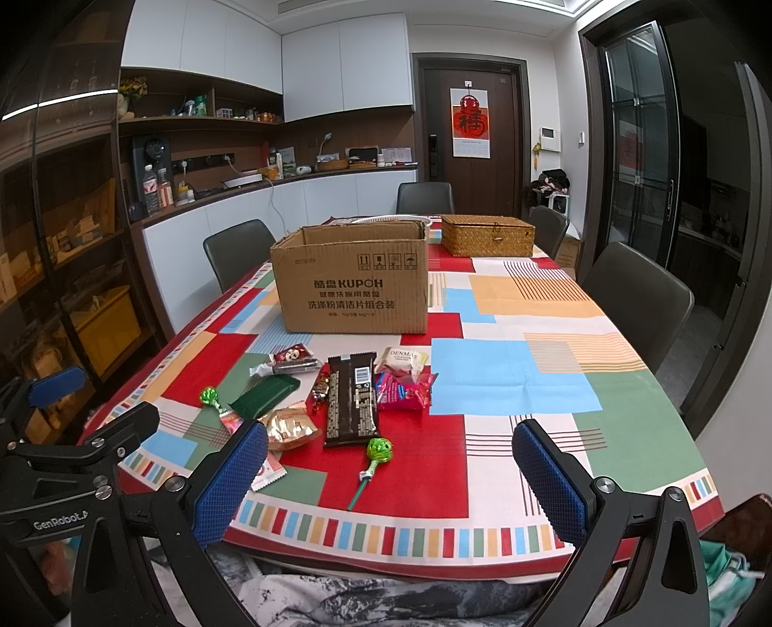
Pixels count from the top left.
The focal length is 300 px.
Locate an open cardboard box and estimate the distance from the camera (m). (x=352, y=285), 0.421 m
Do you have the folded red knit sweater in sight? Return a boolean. False
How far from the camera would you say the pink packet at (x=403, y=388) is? 0.320 m
